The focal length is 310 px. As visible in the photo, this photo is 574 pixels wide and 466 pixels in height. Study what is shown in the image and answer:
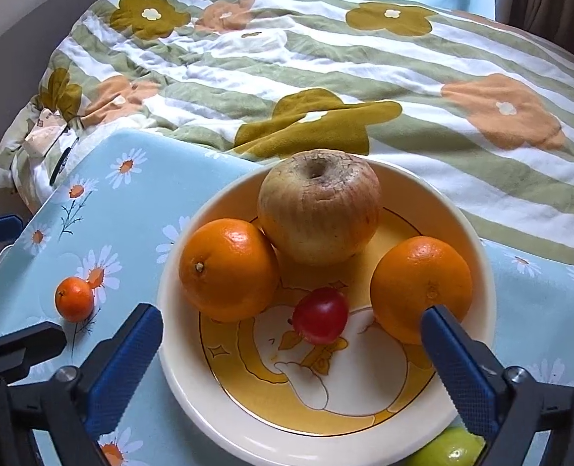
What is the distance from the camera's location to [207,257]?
0.160 m

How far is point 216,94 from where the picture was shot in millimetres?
660

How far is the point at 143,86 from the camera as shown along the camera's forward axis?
2.497 ft

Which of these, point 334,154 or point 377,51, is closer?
point 334,154

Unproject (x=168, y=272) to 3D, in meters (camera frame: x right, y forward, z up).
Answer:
(-0.075, 0.185, -0.025)

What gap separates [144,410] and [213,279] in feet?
0.390

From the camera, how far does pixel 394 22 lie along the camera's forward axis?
68.2 cm

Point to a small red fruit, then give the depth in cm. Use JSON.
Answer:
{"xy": [320, 314], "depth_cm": 16.2}

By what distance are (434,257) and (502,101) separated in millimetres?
587

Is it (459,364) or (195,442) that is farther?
(195,442)

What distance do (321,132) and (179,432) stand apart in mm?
465

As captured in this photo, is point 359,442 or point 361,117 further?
point 361,117

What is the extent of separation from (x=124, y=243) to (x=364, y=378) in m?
0.222

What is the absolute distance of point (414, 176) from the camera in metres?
0.188

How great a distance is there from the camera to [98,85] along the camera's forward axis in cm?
74.0

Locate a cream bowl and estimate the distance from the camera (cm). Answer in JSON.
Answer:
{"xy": [338, 447], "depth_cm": 13.3}

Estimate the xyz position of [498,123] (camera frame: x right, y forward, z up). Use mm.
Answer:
(402, 459, 204)

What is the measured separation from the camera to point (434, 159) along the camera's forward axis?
451 mm

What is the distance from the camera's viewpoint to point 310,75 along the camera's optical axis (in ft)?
2.071

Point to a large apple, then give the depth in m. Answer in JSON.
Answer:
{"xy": [318, 207], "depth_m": 0.151}
